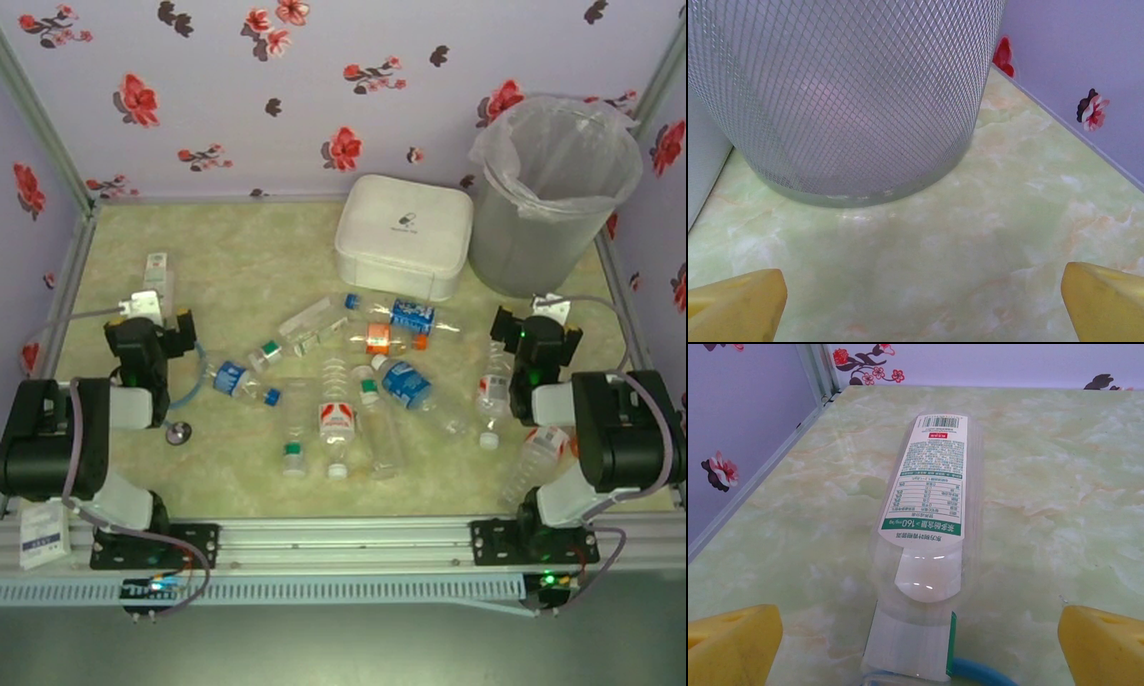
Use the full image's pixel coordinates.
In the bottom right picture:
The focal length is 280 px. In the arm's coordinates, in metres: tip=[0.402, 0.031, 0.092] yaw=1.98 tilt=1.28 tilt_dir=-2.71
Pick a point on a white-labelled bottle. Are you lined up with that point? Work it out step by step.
White-labelled bottle: pixel (927, 487)
Where the gripper would land if lowered vertically: (928, 669)
Gap right in the picture ≈ 0.003 m
Gap up in the picture ≈ 0.075 m
Picture right, in the arm's axes = (cos(yaw), sin(yaw)) = (cos(1.98), sin(1.98)) = (-0.398, 0.917)
Picture up, in the arm's axes = (-sin(yaw), cos(yaw)) = (-0.917, -0.398)
Move = gap right · picture right + gap up · picture up = 0.003 · (-0.398, 0.917) + 0.075 · (-0.917, -0.398) = (-0.070, -0.027) m
Target = tip + move = (0.402, 0.031) + (-0.070, -0.027) = (0.332, 0.004) m
Length of the move = √((-0.070)² + (-0.027)²) = 0.075 m
Lined up (within 0.02 m)? 0.075 ≥ 0.02, so no
